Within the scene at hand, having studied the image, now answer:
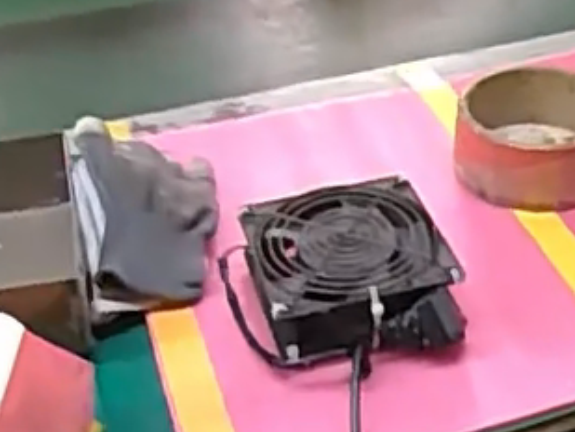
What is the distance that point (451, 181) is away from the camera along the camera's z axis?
2.684ft

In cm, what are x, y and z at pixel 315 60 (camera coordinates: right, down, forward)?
(2.7, -14.4, 100.1)

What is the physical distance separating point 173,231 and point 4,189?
0.133 m

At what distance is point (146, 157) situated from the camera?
2.493ft

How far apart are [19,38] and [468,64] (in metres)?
0.444

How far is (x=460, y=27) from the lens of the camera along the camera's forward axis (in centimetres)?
105.7

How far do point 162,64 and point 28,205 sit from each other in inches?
11.17

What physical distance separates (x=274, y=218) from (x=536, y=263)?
19.0 centimetres

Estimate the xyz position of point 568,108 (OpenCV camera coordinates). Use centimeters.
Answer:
(22.7, -8.7, 84.8)

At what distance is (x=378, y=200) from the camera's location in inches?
28.58

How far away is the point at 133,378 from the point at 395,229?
190mm

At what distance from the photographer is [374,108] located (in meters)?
0.898

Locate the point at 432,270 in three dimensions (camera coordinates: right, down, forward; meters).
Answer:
(0.090, 0.034, 0.655)

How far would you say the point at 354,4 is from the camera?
3.568 ft

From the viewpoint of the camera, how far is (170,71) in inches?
40.28

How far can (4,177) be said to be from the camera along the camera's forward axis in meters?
0.778

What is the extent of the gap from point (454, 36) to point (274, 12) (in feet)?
0.594

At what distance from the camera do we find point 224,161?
86.5 cm
